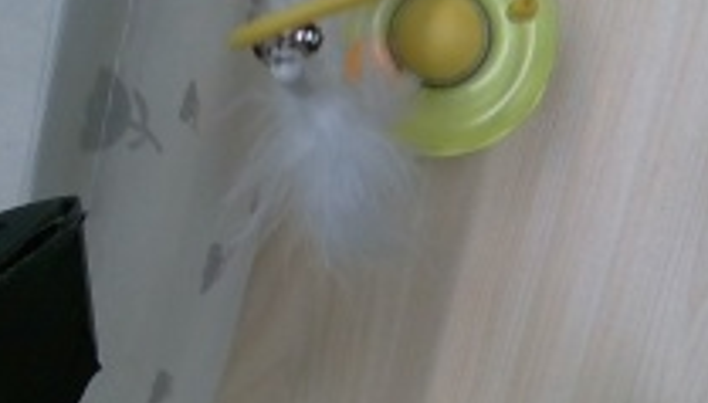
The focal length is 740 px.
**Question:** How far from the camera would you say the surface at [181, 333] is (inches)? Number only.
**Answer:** 10

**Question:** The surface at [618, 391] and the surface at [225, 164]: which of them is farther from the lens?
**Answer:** surface at [618, 391]

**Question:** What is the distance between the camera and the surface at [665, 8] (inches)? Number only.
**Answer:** 12

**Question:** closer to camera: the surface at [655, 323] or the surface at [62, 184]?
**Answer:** surface at [62, 184]

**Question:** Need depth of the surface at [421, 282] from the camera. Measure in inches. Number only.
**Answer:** 13

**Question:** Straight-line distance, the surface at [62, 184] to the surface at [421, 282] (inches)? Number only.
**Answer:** 8

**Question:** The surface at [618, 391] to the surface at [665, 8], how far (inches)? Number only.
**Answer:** 7

